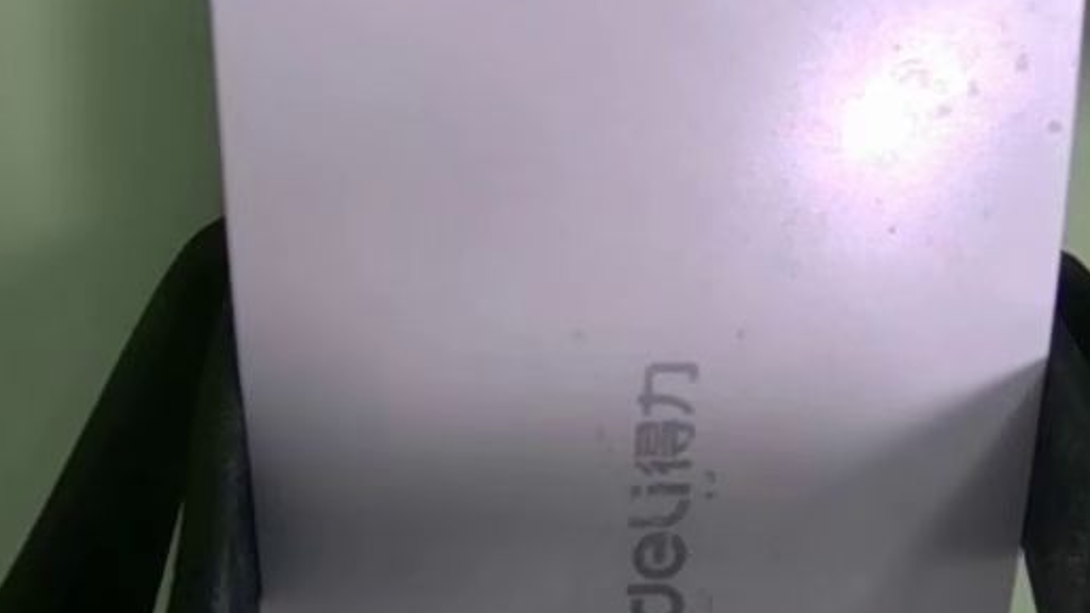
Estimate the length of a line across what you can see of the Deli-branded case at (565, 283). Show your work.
Real span ≈ 6.2 cm
Edge pixels: (232, 283), (1055, 283)
Span in pixels = 1055 - 232 = 823 px
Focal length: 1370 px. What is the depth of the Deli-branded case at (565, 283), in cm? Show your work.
Depth = focal length · real span / span in pixels = 1370 · 6.2 / 823 = 10.3 cm
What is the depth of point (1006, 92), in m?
0.10
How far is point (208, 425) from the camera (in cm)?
10.1
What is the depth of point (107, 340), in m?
0.13
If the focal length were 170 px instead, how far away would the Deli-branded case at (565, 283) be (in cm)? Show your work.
Depth = focal length · real span / span in pixels = 170 · 6.2 / 823 = 1.3 cm
